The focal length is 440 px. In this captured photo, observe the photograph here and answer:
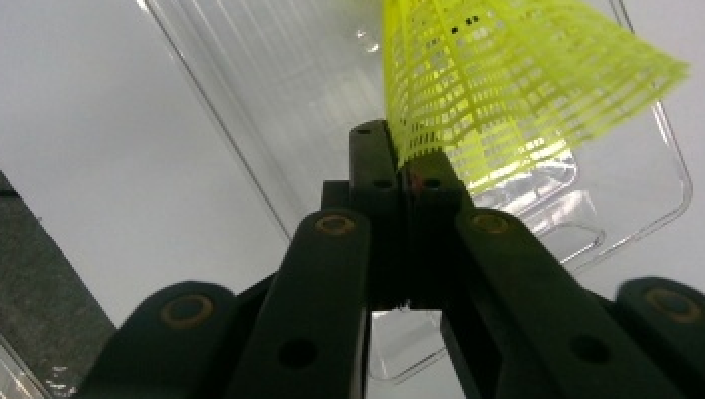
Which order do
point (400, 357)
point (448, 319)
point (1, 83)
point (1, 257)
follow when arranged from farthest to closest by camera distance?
1. point (1, 257)
2. point (400, 357)
3. point (1, 83)
4. point (448, 319)

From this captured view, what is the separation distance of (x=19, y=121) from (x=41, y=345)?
93.4cm

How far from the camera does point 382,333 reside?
0.841ft

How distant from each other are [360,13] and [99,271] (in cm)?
19.1

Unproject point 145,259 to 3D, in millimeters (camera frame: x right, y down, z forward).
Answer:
(-109, 32, 233)

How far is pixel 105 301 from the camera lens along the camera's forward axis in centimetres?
23.6

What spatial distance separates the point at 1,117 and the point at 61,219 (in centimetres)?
5.5

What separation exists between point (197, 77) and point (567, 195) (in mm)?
216

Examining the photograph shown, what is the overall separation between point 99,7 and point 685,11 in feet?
1.04

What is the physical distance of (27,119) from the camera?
213mm

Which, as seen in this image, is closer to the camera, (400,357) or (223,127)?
(223,127)

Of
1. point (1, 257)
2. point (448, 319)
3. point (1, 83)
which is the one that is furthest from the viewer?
point (1, 257)

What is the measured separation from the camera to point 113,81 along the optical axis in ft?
0.70

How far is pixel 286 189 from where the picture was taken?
0.767ft

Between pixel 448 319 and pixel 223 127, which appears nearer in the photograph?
pixel 448 319

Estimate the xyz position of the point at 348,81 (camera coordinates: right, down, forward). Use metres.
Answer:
(-0.002, -0.062, 0.226)

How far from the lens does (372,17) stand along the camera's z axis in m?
0.22

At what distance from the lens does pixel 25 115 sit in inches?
8.35

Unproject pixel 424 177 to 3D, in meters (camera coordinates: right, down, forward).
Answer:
(0.015, -0.005, 0.091)

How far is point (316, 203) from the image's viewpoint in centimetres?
23.7

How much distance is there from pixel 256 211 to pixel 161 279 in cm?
6.2

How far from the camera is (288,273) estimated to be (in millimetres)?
67

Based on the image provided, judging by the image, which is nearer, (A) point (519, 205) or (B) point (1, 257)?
(A) point (519, 205)
